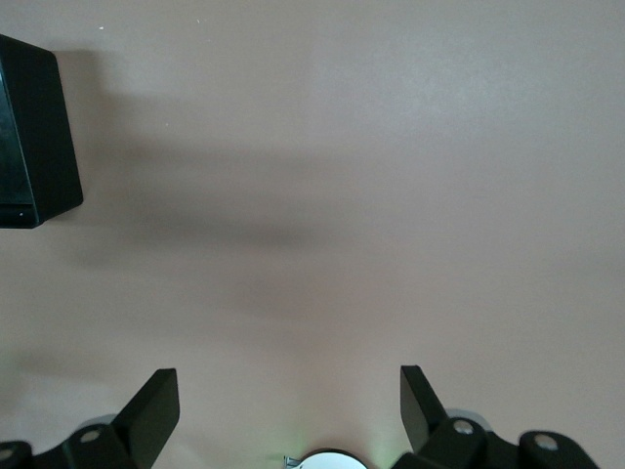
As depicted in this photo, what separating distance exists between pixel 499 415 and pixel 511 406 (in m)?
0.025

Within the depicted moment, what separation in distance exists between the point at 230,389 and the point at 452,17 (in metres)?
0.660

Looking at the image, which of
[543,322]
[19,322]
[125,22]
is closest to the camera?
[125,22]

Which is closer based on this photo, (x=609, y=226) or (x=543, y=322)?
(x=609, y=226)

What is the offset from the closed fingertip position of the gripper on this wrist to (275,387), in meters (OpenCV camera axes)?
(-0.057, 0.202, 0.489)

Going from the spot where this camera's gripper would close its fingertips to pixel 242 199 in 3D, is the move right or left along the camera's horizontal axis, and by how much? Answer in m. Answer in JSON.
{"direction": "left", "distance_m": 0.096}

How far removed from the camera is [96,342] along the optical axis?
672 mm

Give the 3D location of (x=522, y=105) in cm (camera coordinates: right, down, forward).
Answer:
(26.5, -16.7, 47.8)

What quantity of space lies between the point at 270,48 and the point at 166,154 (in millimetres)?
214

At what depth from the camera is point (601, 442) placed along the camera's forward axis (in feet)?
1.991

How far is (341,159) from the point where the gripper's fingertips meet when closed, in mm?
401

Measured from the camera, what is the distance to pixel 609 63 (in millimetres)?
454

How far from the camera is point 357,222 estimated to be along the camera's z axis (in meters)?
0.549

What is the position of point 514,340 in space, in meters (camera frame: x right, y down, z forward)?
(0.305, 0.160, 0.574)

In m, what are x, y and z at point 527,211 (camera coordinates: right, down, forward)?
(0.293, -0.034, 0.516)

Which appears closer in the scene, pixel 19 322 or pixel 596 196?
pixel 596 196

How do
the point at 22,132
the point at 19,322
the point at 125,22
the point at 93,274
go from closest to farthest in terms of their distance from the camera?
1. the point at 22,132
2. the point at 125,22
3. the point at 93,274
4. the point at 19,322

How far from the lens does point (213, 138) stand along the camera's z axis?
1.767 ft

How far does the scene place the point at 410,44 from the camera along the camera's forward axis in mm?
474

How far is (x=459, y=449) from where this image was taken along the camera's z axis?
0.310 ft

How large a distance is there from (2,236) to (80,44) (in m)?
0.352

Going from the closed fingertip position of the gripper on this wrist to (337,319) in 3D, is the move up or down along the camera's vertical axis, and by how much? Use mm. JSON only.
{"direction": "down", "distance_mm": 73}

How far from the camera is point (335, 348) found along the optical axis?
0.616 meters

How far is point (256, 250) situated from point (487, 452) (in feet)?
1.655

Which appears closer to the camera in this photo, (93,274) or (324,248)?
(324,248)

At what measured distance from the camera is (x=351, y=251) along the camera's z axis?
22.19 inches

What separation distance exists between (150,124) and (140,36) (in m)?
0.115
